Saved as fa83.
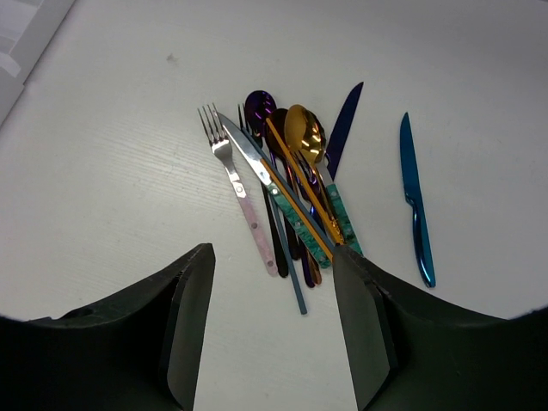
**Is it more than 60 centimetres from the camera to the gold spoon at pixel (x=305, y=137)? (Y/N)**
N

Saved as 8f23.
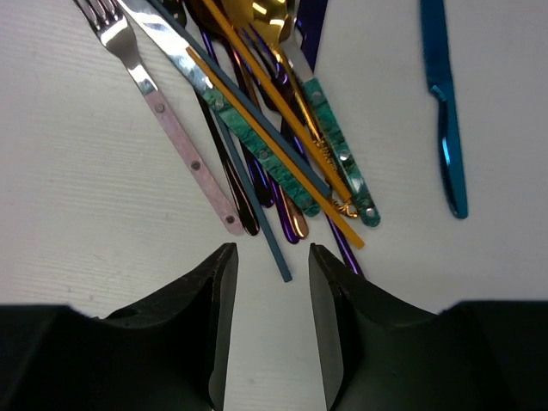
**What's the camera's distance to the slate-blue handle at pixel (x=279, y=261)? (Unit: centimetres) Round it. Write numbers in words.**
twenty-five centimetres

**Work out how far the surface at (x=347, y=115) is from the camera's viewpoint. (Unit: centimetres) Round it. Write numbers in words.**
twenty-five centimetres

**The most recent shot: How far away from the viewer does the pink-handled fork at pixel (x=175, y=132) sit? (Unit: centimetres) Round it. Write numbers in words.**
twenty-four centimetres

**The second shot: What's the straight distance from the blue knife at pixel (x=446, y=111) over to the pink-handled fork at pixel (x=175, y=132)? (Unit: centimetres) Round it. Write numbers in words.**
twenty centimetres

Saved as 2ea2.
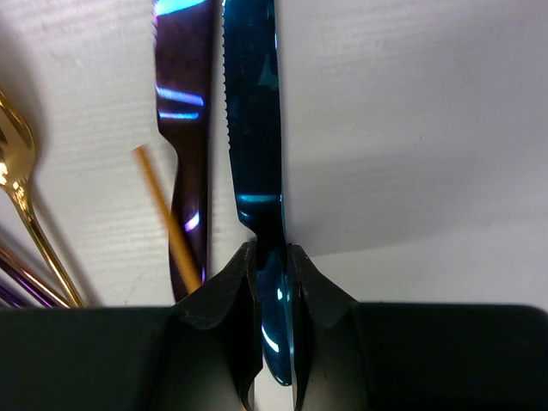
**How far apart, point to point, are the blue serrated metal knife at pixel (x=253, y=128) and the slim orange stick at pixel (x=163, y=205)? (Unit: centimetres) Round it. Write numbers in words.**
five centimetres

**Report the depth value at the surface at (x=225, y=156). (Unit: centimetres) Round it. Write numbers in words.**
thirteen centimetres

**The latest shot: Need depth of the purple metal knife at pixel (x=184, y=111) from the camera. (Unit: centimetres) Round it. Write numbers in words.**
twelve centimetres

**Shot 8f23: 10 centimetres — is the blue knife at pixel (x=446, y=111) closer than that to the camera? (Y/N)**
N

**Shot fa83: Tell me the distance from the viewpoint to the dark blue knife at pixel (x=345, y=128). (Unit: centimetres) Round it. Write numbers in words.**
forty-two centimetres

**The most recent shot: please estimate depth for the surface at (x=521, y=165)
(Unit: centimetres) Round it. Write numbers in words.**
thirteen centimetres

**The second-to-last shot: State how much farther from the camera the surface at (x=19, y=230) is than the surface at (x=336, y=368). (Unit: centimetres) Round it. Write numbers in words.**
sixteen centimetres

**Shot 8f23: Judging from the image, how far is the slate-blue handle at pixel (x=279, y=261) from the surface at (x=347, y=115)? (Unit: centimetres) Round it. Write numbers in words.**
twelve centimetres

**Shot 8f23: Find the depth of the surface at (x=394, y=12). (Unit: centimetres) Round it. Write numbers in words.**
twenty-four centimetres

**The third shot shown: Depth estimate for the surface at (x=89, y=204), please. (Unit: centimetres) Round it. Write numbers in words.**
fourteen centimetres

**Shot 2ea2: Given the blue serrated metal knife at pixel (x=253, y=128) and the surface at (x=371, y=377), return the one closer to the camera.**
the surface at (x=371, y=377)

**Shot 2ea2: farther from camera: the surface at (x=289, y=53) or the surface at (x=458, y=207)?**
the surface at (x=458, y=207)

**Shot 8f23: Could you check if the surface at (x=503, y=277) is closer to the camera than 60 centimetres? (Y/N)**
Y

